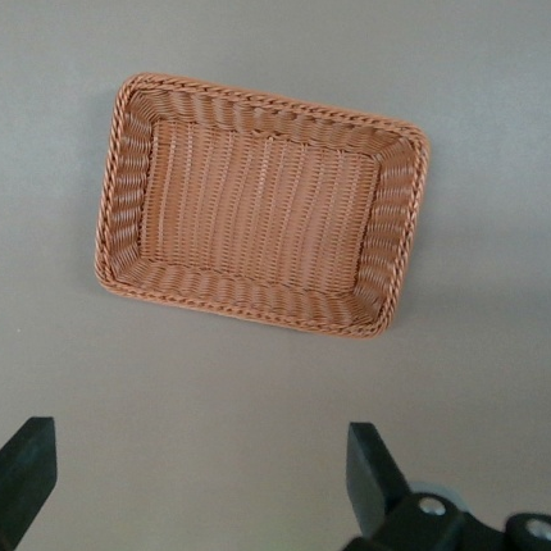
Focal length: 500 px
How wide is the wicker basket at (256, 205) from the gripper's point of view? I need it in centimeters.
34.4 centimeters
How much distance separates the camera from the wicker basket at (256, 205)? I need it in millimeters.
605 millimeters
